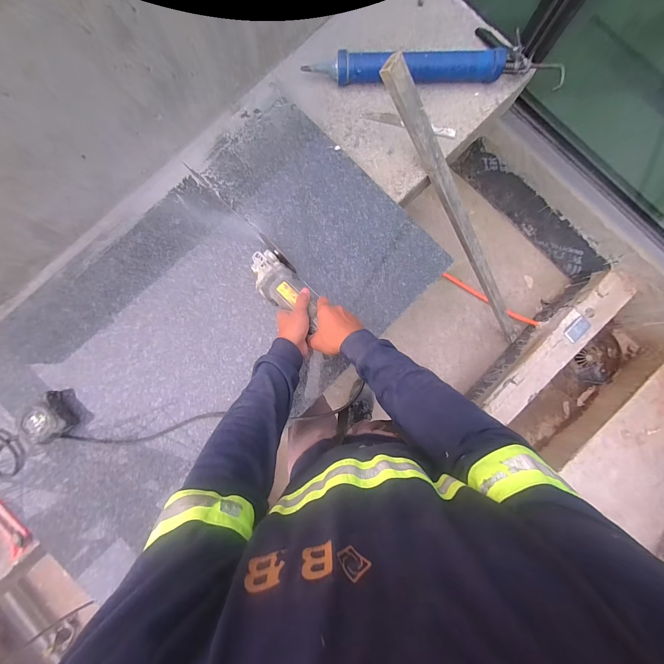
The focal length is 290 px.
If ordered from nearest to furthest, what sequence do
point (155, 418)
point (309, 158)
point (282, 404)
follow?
1. point (282, 404)
2. point (155, 418)
3. point (309, 158)

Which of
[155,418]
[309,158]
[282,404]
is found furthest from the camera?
[309,158]

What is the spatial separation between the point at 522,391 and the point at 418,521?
1152mm

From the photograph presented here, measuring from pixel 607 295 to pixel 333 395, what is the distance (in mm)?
1212

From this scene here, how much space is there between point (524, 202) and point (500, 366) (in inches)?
29.73

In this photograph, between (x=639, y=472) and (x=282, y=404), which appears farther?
(x=639, y=472)

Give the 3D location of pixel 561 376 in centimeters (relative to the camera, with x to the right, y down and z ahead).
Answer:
(113.5, 21.9, 144.4)

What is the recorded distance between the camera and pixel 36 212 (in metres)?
0.562

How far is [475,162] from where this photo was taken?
136.3 centimetres

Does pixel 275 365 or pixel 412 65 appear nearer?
pixel 275 365

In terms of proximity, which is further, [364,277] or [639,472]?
[639,472]

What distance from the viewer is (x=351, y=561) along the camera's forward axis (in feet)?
0.713

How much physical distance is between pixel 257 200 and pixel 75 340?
501 mm

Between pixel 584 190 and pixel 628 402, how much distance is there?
2.976 ft

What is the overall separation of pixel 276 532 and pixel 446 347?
51.04 inches

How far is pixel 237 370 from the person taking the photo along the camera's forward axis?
24.86 inches

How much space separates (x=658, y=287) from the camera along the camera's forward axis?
1156mm

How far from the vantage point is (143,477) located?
610 mm

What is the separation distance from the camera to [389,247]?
0.663 metres

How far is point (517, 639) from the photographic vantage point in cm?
15.2

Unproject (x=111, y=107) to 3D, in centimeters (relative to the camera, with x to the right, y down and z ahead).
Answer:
(-39.9, -40.7, 52.9)

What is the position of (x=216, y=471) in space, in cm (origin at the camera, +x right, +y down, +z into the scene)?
(-12.7, 15.3, 32.2)

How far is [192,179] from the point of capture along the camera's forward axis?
669mm
